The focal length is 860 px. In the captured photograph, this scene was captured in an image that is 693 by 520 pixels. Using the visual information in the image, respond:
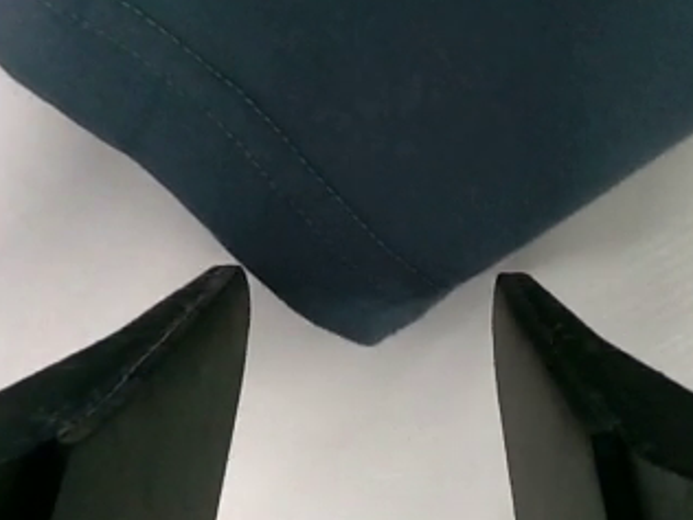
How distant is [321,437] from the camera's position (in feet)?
0.63

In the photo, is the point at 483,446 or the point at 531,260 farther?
the point at 483,446

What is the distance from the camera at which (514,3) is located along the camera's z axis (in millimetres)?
120

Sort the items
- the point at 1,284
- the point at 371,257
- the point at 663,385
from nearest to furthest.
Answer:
the point at 663,385, the point at 371,257, the point at 1,284

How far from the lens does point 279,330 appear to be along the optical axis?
0.561 ft

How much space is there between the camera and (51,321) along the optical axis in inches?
6.99

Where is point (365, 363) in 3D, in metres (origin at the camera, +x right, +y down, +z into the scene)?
(0.004, 0.020, 0.174)

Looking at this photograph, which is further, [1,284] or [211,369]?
[1,284]

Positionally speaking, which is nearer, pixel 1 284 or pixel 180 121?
pixel 180 121

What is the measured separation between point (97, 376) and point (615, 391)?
5.7 centimetres

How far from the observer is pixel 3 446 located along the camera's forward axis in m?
0.08

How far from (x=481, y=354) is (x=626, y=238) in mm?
39

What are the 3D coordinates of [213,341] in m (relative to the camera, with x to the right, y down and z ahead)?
(-0.020, 0.012, 0.132)

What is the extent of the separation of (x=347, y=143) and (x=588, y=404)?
66mm

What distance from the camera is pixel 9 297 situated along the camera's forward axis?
175 mm

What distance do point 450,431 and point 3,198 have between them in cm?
10.0

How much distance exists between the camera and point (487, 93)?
0.426 feet

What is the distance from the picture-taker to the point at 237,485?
0.21 meters

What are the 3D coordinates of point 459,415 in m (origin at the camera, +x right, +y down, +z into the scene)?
(0.024, 0.032, 0.181)

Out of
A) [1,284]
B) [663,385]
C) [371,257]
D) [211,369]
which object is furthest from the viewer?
[1,284]

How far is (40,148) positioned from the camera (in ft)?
0.49

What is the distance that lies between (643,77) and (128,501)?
0.298ft

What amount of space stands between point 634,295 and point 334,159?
60 millimetres
